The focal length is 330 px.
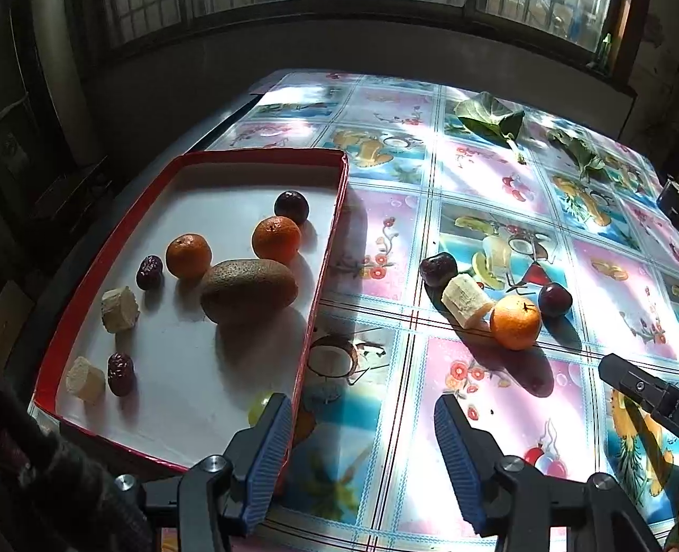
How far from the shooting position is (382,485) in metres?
0.145

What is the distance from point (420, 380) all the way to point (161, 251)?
23.9cm

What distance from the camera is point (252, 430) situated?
0.297 ft

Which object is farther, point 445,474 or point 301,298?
point 301,298

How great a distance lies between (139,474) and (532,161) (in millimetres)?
525

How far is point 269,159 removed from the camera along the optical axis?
12.50 inches

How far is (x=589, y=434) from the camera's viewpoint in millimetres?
149

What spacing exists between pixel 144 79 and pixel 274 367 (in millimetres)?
1756

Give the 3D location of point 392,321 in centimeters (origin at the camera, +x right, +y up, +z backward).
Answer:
(3.5, -3.0, -21.3)

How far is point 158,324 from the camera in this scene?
212mm

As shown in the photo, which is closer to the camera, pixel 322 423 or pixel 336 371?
pixel 322 423

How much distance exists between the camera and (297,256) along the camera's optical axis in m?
0.250

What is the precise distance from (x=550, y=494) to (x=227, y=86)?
5.269ft

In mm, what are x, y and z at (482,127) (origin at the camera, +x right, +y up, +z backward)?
(207, 230, -421)

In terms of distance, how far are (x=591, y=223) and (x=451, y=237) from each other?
19.5cm

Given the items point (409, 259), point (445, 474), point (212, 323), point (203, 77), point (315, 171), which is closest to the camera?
point (445, 474)

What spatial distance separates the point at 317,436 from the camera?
165 mm

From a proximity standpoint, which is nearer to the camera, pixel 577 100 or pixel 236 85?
pixel 577 100

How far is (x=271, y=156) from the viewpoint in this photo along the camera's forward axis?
0.316 m

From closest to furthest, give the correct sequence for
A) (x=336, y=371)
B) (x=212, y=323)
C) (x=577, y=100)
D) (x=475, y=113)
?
(x=336, y=371)
(x=212, y=323)
(x=475, y=113)
(x=577, y=100)

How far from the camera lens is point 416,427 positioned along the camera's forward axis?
16.6 cm

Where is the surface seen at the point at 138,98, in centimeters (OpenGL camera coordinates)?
(-104.8, 95.0, -127.2)

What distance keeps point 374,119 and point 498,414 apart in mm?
405
